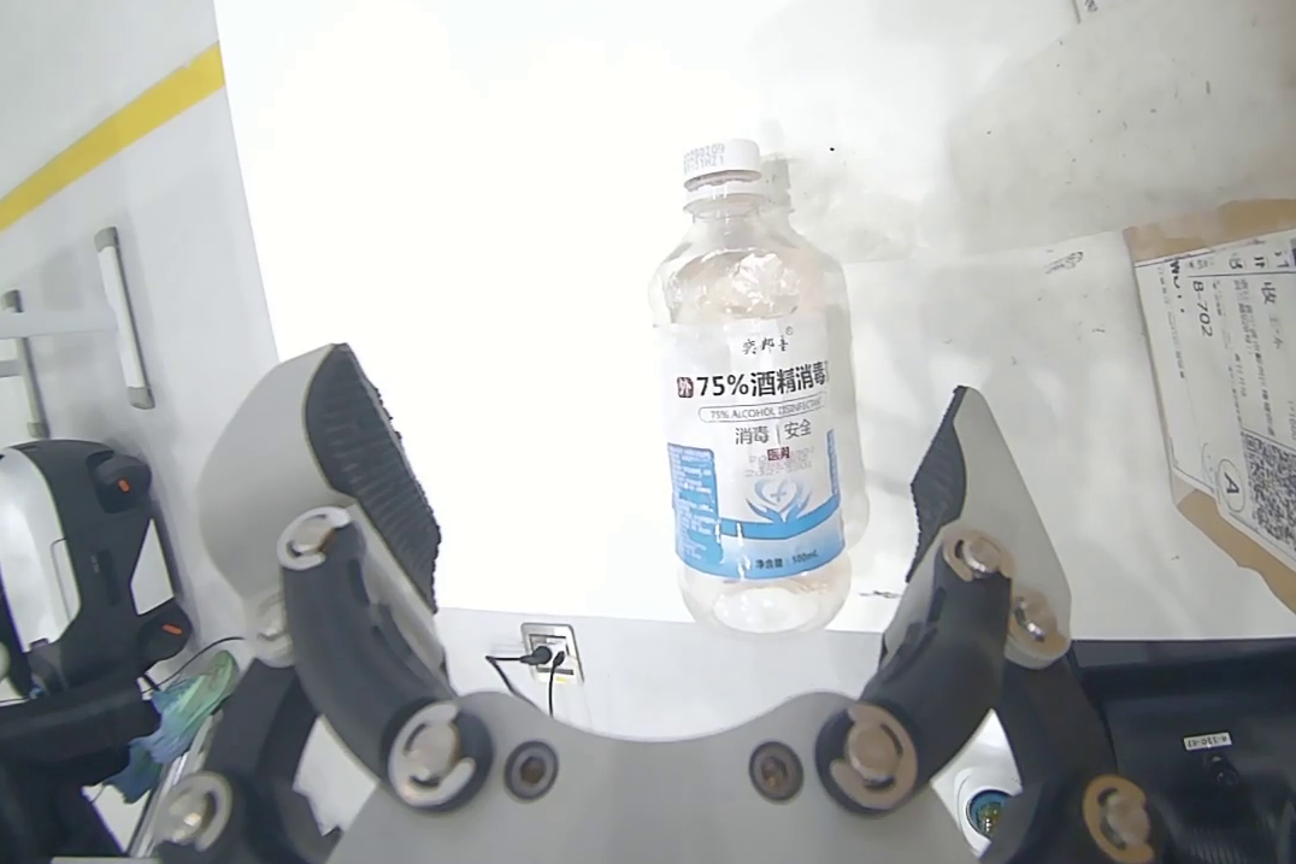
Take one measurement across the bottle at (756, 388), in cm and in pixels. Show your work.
Actual size ≈ 17.4 cm
Opposite edges: (732, 140), (781, 631)
Size in the image = √((781 − 732)² + (631 − 140)²) = 493 px
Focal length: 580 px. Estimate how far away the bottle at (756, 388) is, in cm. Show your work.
Depth = focal length × actual size ÷ size in the image = 580 × 17.4 ÷ 493 = 20.5 cm
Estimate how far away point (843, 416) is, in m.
0.235
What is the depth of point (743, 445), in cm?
19.5
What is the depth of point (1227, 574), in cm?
19.7
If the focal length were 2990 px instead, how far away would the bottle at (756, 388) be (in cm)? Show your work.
Depth = focal length × actual size ÷ size in the image = 2990 × 17.4 ÷ 493 = 105.5 cm
